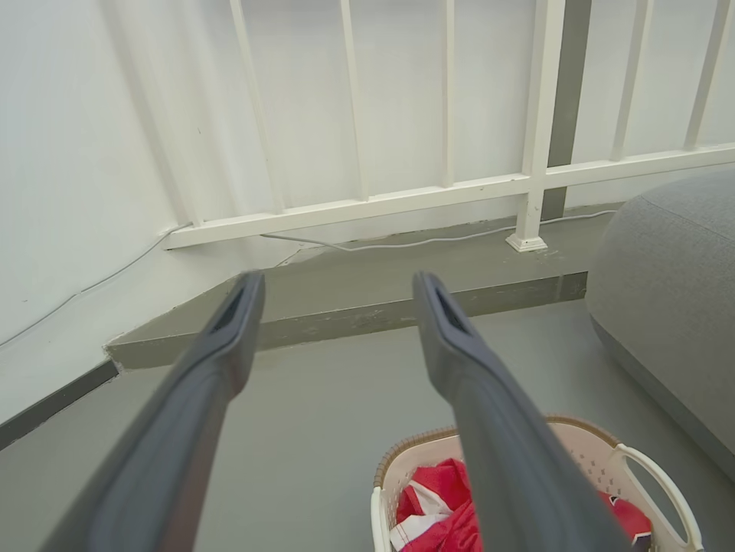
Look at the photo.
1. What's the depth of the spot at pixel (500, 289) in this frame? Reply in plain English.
Maybe 82.2 cm.
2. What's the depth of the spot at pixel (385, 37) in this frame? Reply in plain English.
Maybe 86.0 cm.
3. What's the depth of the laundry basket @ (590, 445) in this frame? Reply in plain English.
Maybe 45.5 cm.
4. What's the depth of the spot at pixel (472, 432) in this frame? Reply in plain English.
Maybe 7.7 cm.
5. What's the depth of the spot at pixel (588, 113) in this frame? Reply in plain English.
Maybe 99.4 cm.
